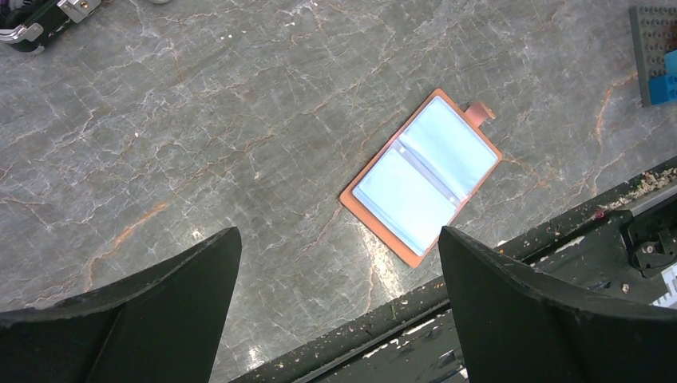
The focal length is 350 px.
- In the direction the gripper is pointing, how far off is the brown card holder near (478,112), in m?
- 0.221 meters
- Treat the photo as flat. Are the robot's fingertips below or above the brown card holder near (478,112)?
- Below
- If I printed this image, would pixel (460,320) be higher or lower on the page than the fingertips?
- Lower
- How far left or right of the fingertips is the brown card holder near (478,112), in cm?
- Right by 14.7 centimeters
